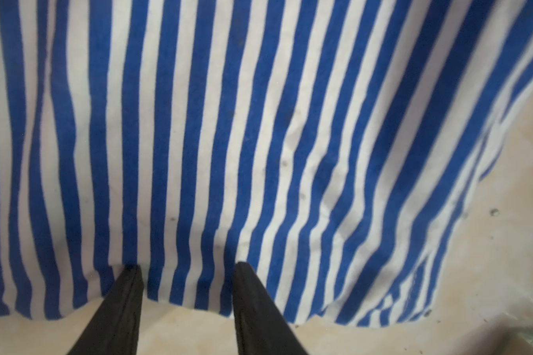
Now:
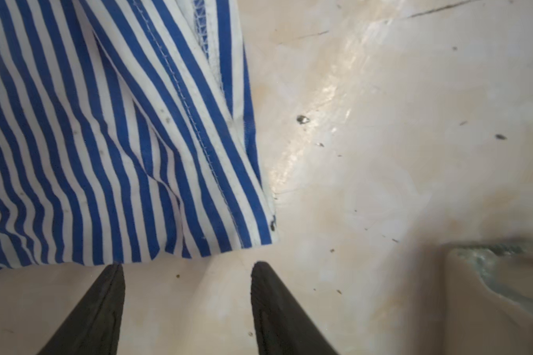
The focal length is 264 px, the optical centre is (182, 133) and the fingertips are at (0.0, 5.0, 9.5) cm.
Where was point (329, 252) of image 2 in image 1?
[435, 322]
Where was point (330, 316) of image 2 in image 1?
out of view
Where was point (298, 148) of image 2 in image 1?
[474, 235]
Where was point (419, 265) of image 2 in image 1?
[486, 340]
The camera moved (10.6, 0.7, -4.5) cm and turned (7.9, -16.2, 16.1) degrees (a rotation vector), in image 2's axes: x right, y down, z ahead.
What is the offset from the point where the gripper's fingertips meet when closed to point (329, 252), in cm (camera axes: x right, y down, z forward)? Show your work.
Same point in image 1: (435, 322)
Lens distortion: small
Corrected for the turn = (435, 322) rotated by (-7.9, 16.2, -16.1) degrees = (797, 358)
Parallax in x = 797 - 329 = 468 px
Pixels from centre = 797 - 182 = 615 px
Depth = (focal length * move right - pixels from centre * move ahead) / parallax = (264 * 10.6 - 615 * (-4.5)) / 468 = (2798.4 - (-2767.5)) / 468 = 5565.9 / 468 = 11.9 cm
Right of the camera: about 6.6 cm
Down from the camera: about 5.0 cm
From the fingertips = (right, down, depth) - fingertips = (6.6, 5.0, 11.9) - (0.0, 5.0, 9.5) = (6.6, 0.0, 2.4) cm
Would the fingertips close on that exact spot? no
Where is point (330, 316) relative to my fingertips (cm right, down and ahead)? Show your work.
Same point in image 1: out of view, so can't triangulate
Depth by eye: about 12.8 cm
Right of the camera: about 7.2 cm
Down from the camera: about 8.3 cm
From the fingertips = (right, down, depth) - fingertips = (7.2, 8.3, 12.8) - (0.0, 5.0, 9.5) = (7.2, 3.3, 3.3) cm
Would the fingertips close on that exact spot? no
